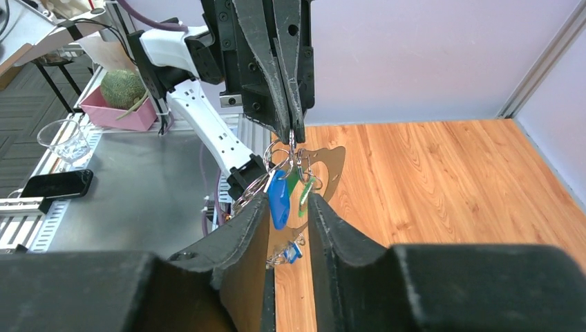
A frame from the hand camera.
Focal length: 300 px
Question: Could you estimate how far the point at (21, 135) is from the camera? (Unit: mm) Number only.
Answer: 1921

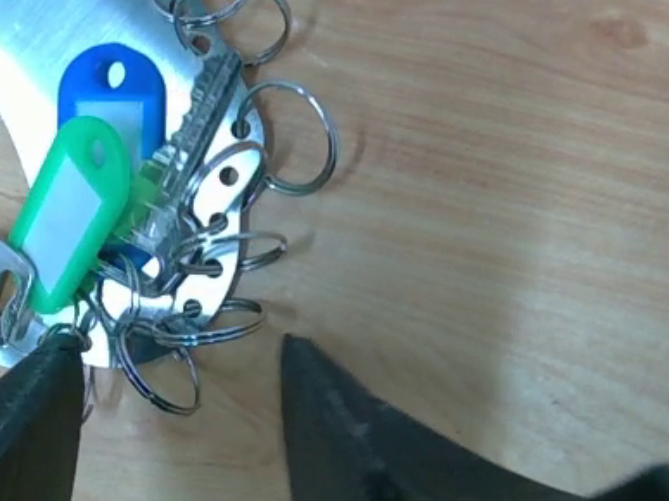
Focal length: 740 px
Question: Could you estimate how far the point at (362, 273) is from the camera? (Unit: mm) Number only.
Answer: 151

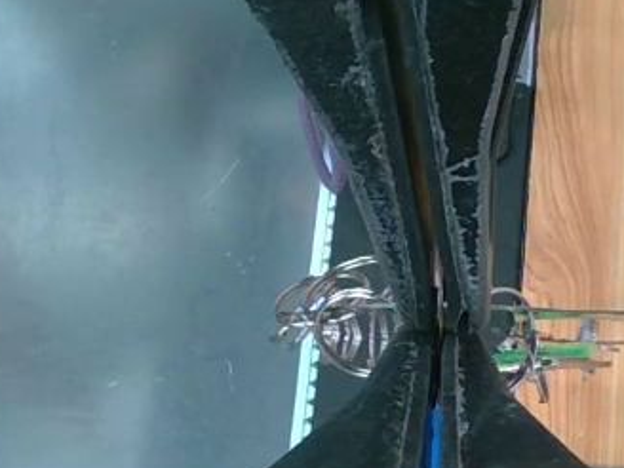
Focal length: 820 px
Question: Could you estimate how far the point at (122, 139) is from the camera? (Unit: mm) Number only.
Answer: 587

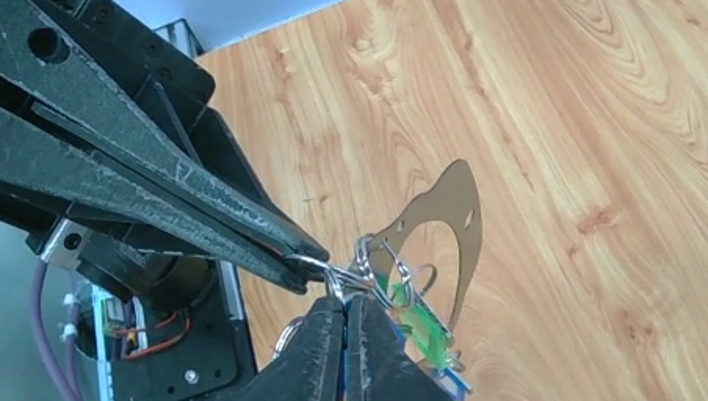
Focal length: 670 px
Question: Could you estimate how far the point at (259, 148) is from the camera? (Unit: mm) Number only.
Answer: 621

